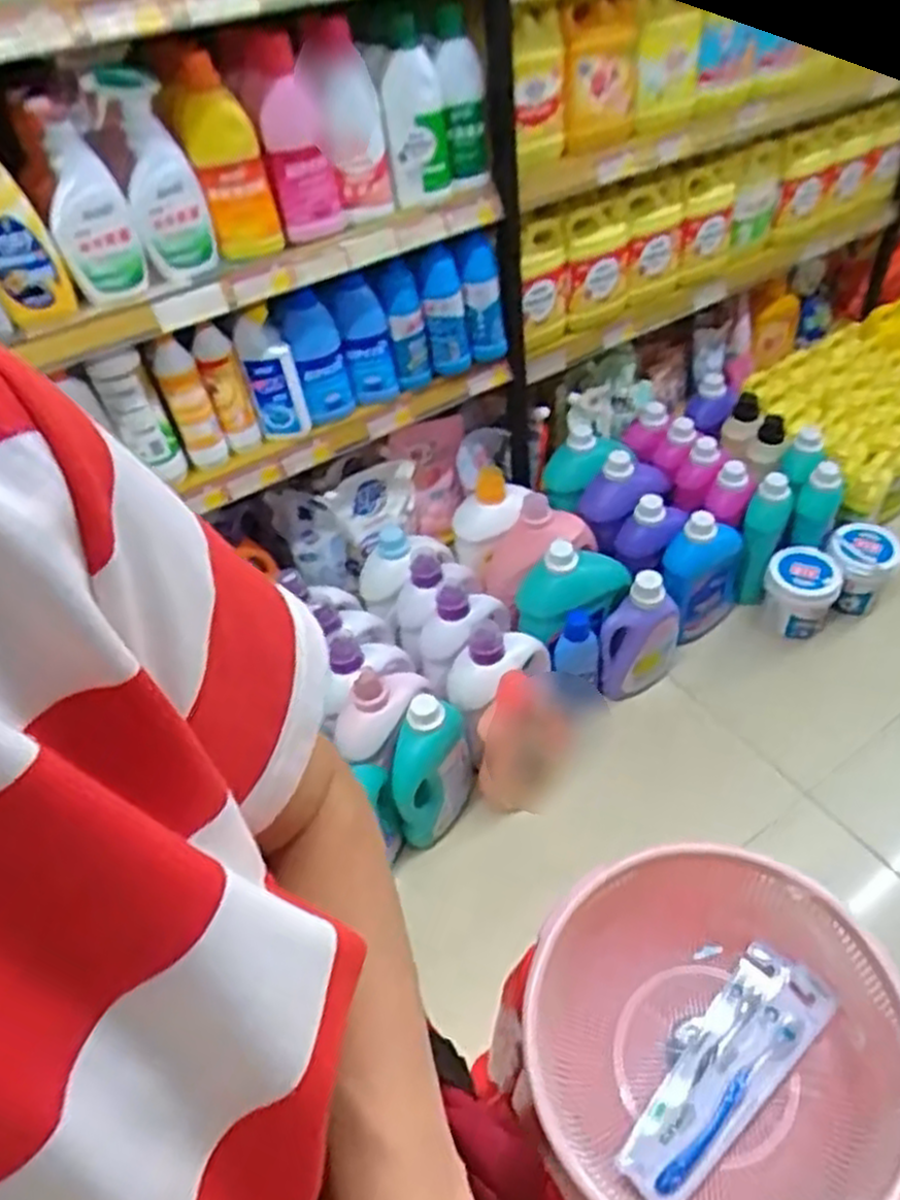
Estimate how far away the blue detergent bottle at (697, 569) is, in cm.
160.7
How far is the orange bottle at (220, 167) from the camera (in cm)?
111.0
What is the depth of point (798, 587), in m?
1.615
